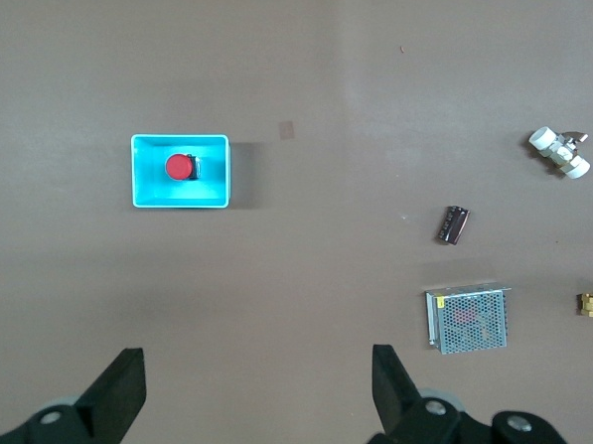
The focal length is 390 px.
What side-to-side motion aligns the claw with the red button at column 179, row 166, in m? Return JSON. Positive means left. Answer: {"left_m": 0.146}
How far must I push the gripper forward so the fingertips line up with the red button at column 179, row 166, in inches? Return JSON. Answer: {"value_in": 16.1}
